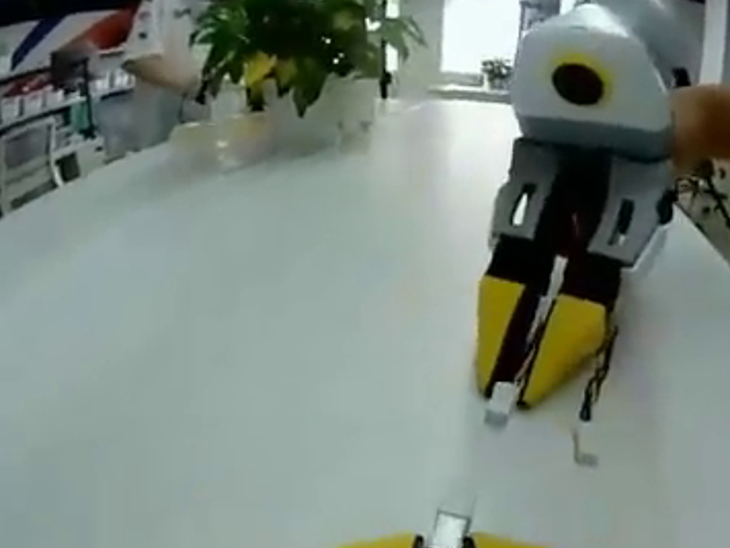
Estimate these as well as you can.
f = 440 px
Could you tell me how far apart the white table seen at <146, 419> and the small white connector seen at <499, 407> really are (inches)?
6.2 inches
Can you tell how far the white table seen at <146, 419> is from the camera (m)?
0.173 meters
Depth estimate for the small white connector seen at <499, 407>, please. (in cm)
16.0 centimeters
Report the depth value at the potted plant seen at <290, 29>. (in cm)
58.0 centimeters
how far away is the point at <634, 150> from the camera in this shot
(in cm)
17.0 centimeters
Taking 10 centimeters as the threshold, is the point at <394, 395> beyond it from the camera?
yes
